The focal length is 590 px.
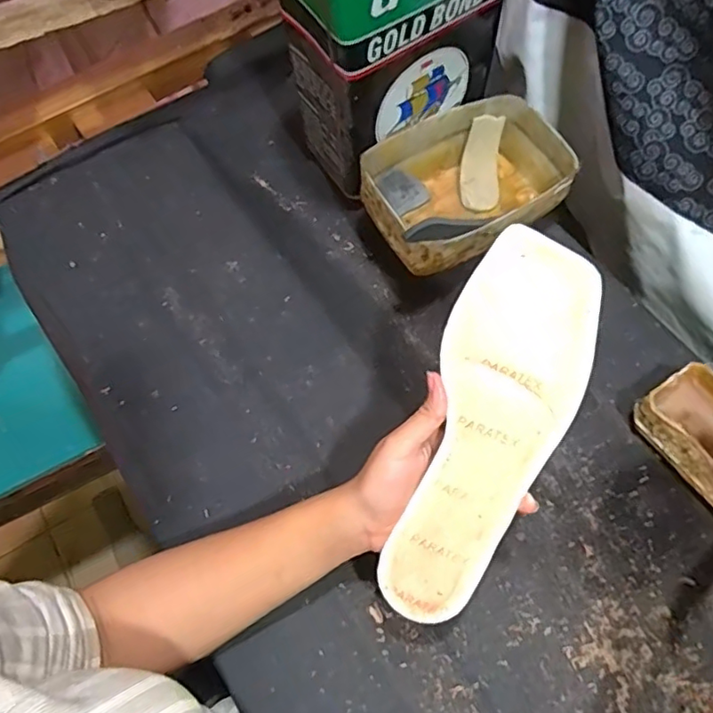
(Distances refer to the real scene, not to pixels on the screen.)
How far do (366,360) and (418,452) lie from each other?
0.172 meters

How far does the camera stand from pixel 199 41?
0.676 metres

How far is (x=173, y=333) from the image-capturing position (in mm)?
538

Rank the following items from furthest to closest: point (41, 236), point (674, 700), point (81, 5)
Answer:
1. point (41, 236)
2. point (81, 5)
3. point (674, 700)

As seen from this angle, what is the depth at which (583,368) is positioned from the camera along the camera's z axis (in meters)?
0.360

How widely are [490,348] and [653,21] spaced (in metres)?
0.433

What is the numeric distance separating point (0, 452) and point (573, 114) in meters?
0.922

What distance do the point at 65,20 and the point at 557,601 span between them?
23.55 inches

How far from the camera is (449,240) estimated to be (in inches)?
19.45

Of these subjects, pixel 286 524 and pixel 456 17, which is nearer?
pixel 286 524

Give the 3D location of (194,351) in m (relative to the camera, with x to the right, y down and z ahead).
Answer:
(-0.146, -0.004, 0.530)

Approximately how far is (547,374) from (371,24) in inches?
11.00

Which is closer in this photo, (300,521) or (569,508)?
(300,521)

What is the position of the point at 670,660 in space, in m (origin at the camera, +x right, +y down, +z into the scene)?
(0.234, 0.226, 0.437)

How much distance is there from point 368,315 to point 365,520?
0.796ft

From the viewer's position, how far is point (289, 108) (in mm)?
657

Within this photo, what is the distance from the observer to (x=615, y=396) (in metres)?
0.504

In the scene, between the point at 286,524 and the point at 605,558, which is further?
the point at 605,558

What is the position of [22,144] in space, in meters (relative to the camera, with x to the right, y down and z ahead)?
(-0.359, -0.228, 0.632)

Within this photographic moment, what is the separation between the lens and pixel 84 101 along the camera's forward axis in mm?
651

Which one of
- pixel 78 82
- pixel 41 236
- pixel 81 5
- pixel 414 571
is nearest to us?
pixel 414 571

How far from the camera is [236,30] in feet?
2.258

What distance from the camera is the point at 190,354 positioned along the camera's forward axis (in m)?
0.530
